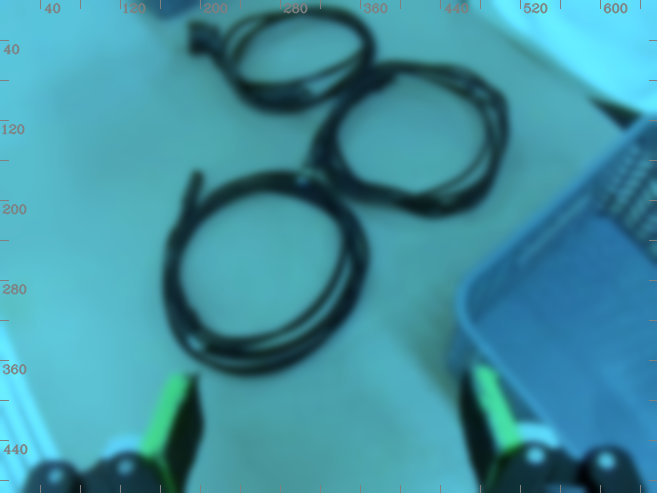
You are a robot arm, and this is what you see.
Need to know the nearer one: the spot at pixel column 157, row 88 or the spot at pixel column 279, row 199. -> The spot at pixel column 279, row 199
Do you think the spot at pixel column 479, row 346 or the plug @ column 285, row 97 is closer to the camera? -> The spot at pixel column 479, row 346
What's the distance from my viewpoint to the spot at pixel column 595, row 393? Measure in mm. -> 324 mm
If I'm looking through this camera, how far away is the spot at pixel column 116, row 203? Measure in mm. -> 433 mm
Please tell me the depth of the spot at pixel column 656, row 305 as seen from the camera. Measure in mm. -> 344 mm
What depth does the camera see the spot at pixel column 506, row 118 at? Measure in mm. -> 402 mm
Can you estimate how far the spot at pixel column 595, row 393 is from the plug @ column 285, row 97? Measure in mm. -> 364 mm
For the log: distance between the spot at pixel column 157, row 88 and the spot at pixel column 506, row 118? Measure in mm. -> 359 mm
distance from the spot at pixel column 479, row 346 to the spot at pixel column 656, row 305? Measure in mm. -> 230 mm
